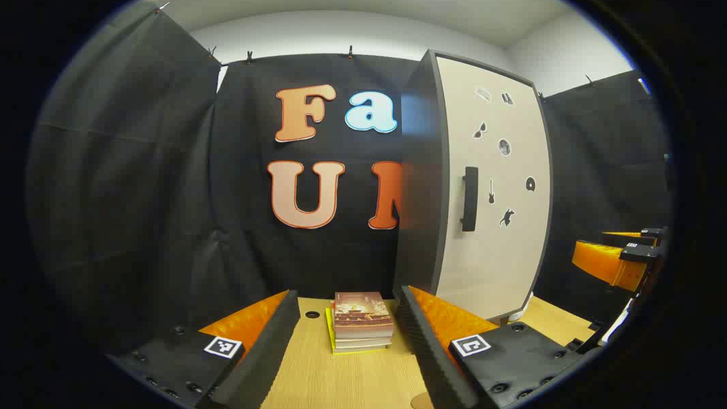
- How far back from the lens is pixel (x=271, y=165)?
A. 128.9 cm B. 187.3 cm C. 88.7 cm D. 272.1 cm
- C. 88.7 cm
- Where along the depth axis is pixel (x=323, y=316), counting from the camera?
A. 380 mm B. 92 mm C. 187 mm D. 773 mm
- D. 773 mm
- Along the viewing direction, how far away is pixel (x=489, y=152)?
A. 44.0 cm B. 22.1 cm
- A. 44.0 cm
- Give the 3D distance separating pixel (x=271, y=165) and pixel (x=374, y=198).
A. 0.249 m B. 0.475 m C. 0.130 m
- B. 0.475 m
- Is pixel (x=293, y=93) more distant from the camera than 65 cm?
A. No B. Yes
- B. Yes
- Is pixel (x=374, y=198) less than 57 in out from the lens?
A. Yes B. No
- A. Yes
